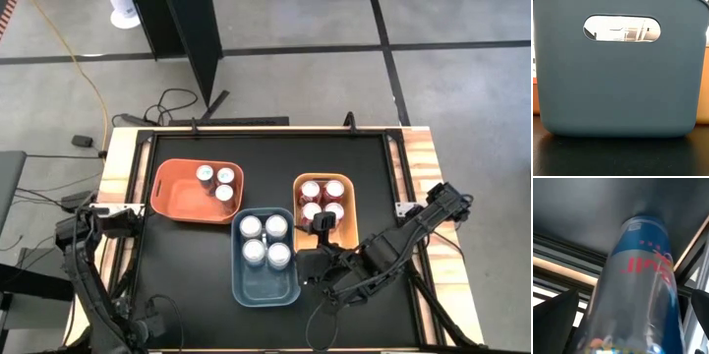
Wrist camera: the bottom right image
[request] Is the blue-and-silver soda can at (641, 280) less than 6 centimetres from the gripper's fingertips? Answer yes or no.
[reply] yes
